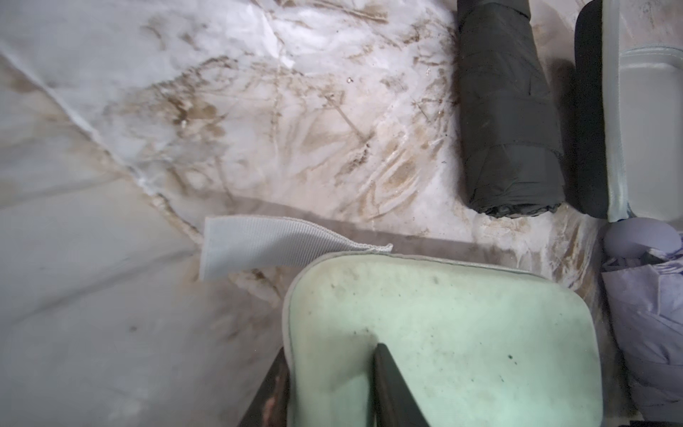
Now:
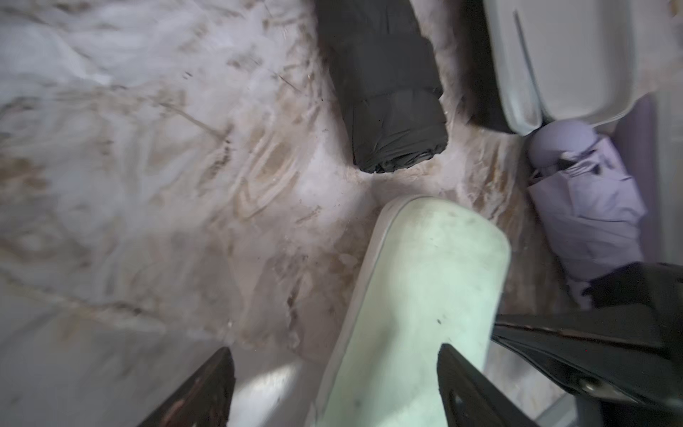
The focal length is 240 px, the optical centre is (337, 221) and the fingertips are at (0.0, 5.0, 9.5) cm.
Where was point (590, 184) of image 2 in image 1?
[679, 286]
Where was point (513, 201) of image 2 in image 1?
[586, 282]
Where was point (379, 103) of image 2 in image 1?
[518, 150]
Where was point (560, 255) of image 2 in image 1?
[628, 351]
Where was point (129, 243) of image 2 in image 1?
[270, 208]
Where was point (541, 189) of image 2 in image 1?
[621, 277]
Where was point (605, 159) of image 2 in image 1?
out of view
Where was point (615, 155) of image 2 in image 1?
out of view
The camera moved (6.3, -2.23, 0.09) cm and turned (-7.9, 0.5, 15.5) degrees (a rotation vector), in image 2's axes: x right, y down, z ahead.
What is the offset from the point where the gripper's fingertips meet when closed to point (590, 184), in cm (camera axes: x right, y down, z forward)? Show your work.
In image 1: (679, 286)
Lens distortion: small
Corrected for the turn = (679, 286) rotated by (7.9, -0.5, -15.5) degrees = (673, 160)
Shift in x = 673 − 590 = 83 px
Pixels from centre = 673 − 337 = 336 px
Depth = (focal length × move right − pixels from centre × move ahead) ÷ shift = (240 × 6.3 − 336 × 0.09) ÷ 83 = (1512 − 30.24) ÷ 83 = 1481.76 ÷ 83 = 17.9 cm
Right of the camera = (x − centre x) × depth ÷ focal length = (590 − 337) × 17.9 ÷ 240 = 18.9 cm
Down from the camera = (y − centre y) × depth ÷ focal length = (184 − 221) × 17.9 ÷ 240 = -2.8 cm
From the fingertips = (right, down, depth) − fingertips = (18.9, -2.8, 17.9) − (0.0, 5.0, 9.5) = (18.9, -7.8, 8.4) cm
Would closing now pinch that exact spot? no
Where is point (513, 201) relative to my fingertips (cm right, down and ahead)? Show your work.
In image 1: (586, 282)
Lens distortion: small
Corrected for the turn = (586, 282) rotated by (7.9, -0.5, -15.5) degrees = (583, 181)
Shift in x = 583 − 513 = 70 px
Pixels from centre = 583 − 337 = 246 px
Depth = (focal length × move right − pixels from centre × move ahead) ÷ shift = (240 × 6.3 − 246 × 0.09) ÷ 70 = (1512 − 22.14) ÷ 70 = 1489.86 ÷ 70 = 21.3 cm
Right of the camera = (x − centre x) × depth ÷ focal length = (513 − 337) × 21.3 ÷ 240 = 15.6 cm
Down from the camera = (y − centre y) × depth ÷ focal length = (201 − 221) × 21.3 ÷ 240 = -1.8 cm
From the fingertips = (right, down, depth) − fingertips = (15.6, -1.8, 21.3) − (0.0, 5.0, 9.5) = (15.6, -6.8, 11.8) cm
Would closing now pinch that exact spot? no
